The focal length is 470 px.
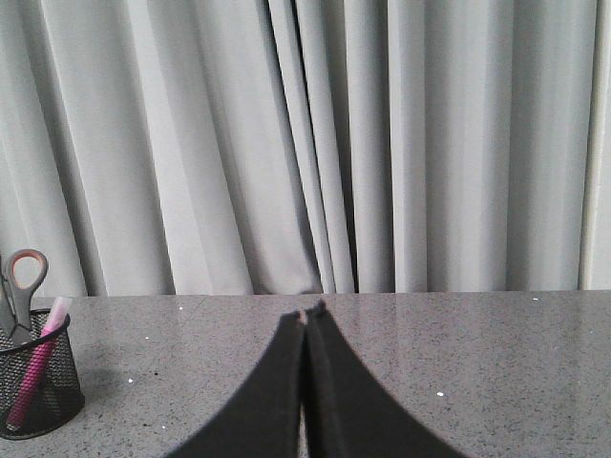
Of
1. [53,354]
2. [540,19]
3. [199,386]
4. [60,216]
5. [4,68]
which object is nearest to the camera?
[53,354]

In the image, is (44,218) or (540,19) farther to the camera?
(44,218)

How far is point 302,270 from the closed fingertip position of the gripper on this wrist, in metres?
0.655

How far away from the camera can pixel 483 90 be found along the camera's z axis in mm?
646

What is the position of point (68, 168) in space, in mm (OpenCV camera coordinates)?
(-386, -81, 755)

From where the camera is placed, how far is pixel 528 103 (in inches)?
25.65

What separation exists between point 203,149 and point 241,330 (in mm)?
275

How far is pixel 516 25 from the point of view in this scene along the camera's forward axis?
636 mm

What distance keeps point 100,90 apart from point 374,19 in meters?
0.415

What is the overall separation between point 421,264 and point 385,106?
0.820 feet

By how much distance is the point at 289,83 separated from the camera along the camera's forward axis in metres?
0.680

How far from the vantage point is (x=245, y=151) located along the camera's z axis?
73.9 centimetres

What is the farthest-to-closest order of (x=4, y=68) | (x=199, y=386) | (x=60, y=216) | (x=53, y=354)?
(x=60, y=216) > (x=4, y=68) > (x=199, y=386) > (x=53, y=354)

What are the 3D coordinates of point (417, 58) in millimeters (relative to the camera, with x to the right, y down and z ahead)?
(153, -226, 661)

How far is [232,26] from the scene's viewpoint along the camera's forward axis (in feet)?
2.255

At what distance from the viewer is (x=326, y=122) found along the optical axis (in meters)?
0.690

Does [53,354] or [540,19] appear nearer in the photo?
[53,354]

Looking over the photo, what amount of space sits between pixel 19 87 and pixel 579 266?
87.3cm

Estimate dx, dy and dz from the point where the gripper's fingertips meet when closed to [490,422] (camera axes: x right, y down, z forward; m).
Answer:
(0.162, 0.151, 0.307)

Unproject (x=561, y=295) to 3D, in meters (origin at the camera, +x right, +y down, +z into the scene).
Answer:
(0.356, 0.107, 0.664)

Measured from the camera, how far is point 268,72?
69.0 centimetres

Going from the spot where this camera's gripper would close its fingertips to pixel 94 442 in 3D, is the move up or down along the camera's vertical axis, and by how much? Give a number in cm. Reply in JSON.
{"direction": "down", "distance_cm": 17.5}

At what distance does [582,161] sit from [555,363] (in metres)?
0.300

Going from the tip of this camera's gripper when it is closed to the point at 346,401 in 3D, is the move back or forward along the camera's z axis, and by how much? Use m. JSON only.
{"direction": "back", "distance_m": 0.044}

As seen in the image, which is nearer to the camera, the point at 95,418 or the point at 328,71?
the point at 95,418

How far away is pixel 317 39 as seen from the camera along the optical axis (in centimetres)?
66.4

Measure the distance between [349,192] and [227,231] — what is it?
20.3 cm
